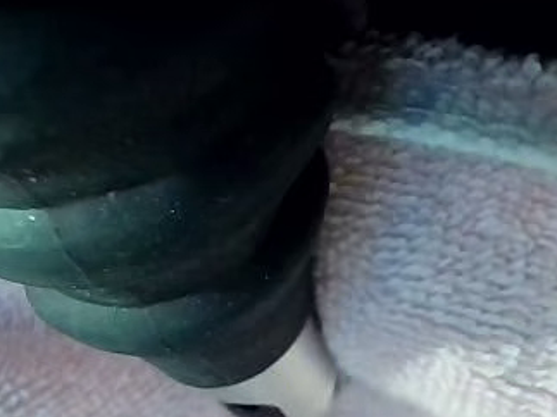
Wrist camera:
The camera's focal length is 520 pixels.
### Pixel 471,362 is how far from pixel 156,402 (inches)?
2.3 inches

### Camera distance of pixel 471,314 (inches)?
2.5 inches

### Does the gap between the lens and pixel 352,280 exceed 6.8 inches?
no

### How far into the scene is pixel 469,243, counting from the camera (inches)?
2.5 inches

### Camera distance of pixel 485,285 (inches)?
2.5 inches

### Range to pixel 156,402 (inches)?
3.7 inches

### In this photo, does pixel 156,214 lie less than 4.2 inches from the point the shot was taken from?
yes

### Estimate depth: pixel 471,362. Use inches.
2.5 inches

